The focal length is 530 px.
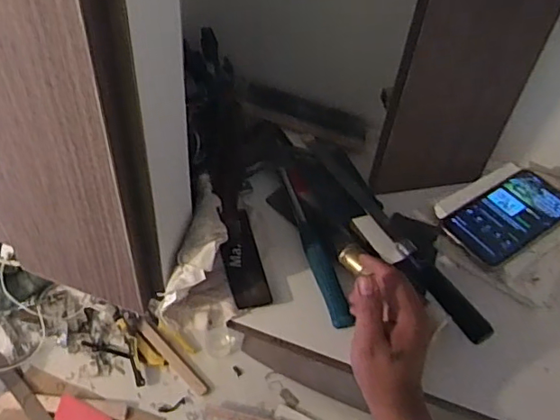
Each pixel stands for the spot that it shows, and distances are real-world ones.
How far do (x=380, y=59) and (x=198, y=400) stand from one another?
2.649ft

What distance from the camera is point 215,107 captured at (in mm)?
700

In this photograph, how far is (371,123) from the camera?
734 millimetres

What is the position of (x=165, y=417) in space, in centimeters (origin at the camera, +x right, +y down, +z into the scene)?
(-24.1, 42.9, 111.6)

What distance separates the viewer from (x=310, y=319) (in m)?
0.582

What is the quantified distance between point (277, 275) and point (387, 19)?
0.337m

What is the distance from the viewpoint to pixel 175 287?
21.43 inches

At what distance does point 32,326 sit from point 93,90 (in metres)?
1.017

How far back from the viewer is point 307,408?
45.45 inches

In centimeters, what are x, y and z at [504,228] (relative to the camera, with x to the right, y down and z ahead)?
(25.9, 1.9, 64.2)

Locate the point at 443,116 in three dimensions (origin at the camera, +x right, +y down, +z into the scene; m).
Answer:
(0.189, -0.110, 0.628)

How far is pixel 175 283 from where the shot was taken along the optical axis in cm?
54.5

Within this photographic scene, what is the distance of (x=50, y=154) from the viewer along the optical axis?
41.5 centimetres

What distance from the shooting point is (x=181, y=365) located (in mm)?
1165

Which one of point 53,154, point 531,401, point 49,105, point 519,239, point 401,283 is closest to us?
point 49,105

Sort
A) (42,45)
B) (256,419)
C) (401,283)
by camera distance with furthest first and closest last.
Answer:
(256,419)
(401,283)
(42,45)

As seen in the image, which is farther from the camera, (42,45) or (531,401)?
(531,401)

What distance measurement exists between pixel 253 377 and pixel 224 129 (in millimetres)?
687

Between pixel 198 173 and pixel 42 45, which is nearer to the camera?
pixel 42 45

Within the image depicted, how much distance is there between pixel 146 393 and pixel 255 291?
0.673 m

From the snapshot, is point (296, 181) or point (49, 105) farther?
point (296, 181)

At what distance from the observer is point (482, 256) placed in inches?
24.27

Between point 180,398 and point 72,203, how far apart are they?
2.572 ft
